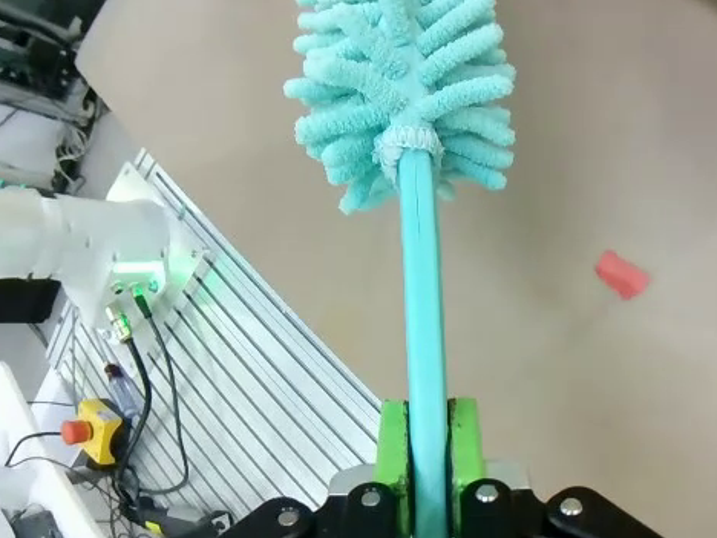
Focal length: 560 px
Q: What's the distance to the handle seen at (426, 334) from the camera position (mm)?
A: 130
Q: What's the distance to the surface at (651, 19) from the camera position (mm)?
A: 348
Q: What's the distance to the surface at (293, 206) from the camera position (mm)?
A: 524
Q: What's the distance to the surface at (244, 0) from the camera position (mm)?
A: 579
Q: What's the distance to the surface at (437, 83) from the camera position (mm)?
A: 152
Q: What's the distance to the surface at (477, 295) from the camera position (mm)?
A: 421
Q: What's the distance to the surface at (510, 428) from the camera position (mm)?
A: 400
